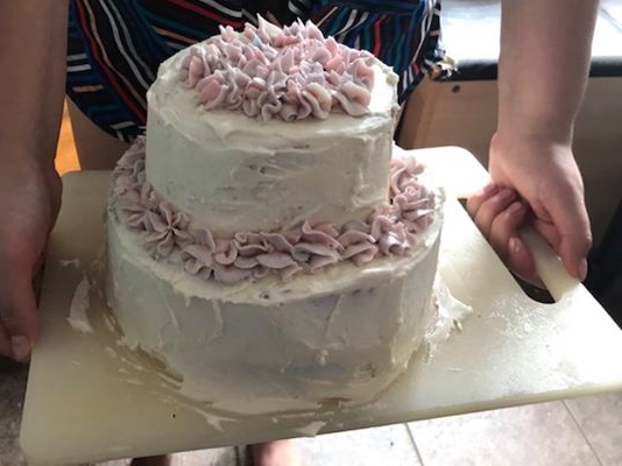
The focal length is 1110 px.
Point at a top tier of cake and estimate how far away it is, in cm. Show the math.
Pixel: (269, 146)
Edges: (148, 143), (390, 136)
Span in the image = sqrt((390 - 148)**2 + (143 - 136)**2) = 242 px
Physical span ~ 14.2 cm
Depth = focal length * physical span / span in the image = 1110 * 14.2 / 242 = 65.1 cm
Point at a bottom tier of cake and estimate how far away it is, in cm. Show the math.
Pixel: (274, 325)
Edges: (115, 316), (425, 330)
Span in the image = sqrt((425 - 115)**2 + (330 - 316)**2) = 310 px
Physical span ~ 18.7 cm
Depth = focal length * physical span / span in the image = 1110 * 18.7 / 310 = 67.0 cm
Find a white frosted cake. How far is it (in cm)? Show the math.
Pixel: (271, 224)
Edges: (261, 21), (289, 409)
Span in the image = sqrt((289 - 261)**2 + (409 - 21)**2) = 389 px
Physical span ~ 23.1 cm
Depth = focal length * physical span / span in the image = 1110 * 23.1 / 389 = 65.9 cm
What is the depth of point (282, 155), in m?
0.63
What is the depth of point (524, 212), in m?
0.79
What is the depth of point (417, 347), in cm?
71.5
